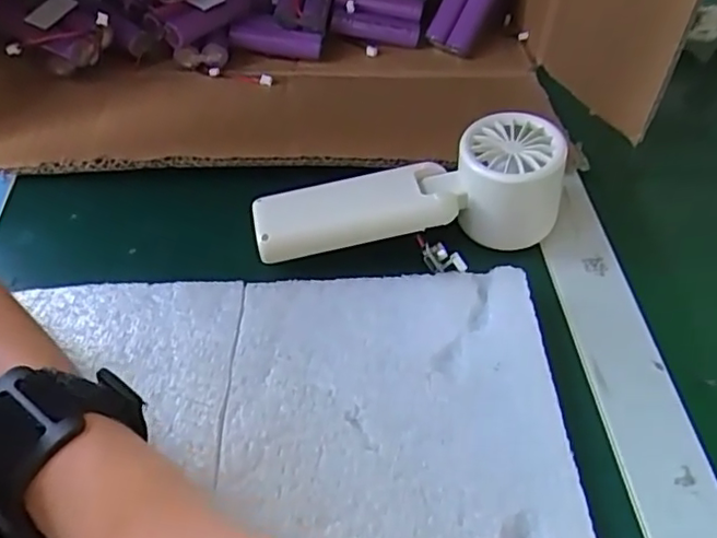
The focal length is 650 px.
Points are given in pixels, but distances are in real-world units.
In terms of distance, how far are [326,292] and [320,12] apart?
0.783ft

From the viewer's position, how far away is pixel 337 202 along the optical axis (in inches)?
13.69

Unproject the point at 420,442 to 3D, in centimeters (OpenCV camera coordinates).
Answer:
(2.6, 7.3, 27.4)

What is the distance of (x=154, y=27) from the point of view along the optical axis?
1.417ft

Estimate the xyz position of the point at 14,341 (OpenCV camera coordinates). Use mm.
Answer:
(-129, 27, 249)

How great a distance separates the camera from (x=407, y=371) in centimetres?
29.4

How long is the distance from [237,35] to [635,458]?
0.365 metres

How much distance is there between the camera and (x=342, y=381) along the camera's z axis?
11.47 inches

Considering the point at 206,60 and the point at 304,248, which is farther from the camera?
the point at 206,60

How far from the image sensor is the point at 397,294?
1.067ft

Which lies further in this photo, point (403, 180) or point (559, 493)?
point (403, 180)

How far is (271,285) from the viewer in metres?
0.324

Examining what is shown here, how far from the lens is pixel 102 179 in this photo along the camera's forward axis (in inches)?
14.91

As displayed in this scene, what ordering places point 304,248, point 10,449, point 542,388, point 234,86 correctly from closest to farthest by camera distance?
point 10,449 < point 542,388 < point 304,248 < point 234,86

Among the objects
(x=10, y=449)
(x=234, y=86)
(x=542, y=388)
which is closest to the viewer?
(x=10, y=449)

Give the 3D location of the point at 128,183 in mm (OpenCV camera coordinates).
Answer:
(-132, -49, 380)

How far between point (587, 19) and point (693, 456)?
0.330 m

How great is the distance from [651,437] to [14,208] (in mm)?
347

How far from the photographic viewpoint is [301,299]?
32.2cm

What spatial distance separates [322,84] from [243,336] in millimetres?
220

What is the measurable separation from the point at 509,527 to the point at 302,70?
0.336 metres

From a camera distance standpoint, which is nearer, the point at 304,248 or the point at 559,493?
the point at 559,493

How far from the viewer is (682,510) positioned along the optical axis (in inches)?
10.64
